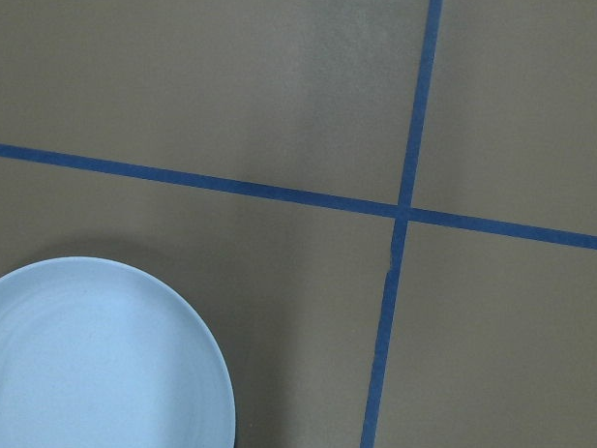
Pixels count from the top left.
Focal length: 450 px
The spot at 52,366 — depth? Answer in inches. It's 13 inches away.
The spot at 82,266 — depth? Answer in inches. It's 13 inches away.
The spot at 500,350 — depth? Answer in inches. It's 13 inches away.
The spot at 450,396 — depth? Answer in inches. It's 13 inches away.
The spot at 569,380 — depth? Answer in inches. It's 13 inches away.
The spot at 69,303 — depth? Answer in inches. It's 13 inches away.
